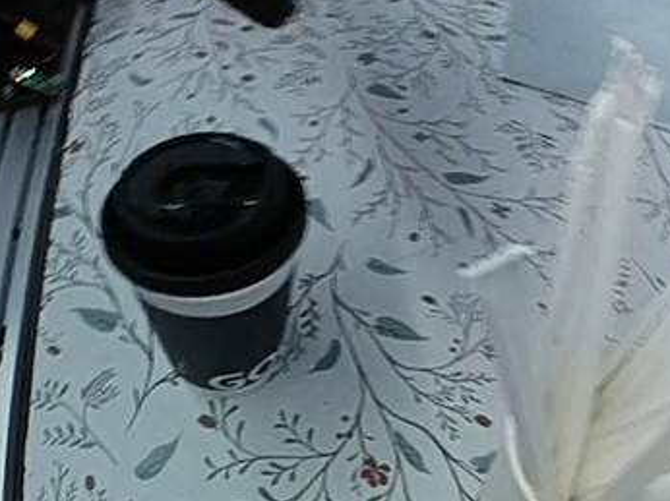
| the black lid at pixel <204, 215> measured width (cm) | 8 |
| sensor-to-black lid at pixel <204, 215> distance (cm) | 25 |
